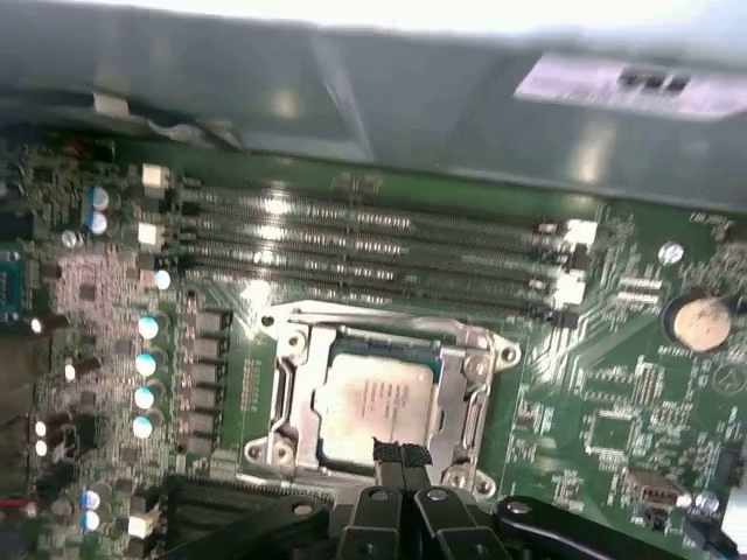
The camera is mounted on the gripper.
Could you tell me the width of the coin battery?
0.021 m
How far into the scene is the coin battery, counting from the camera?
0.168 m
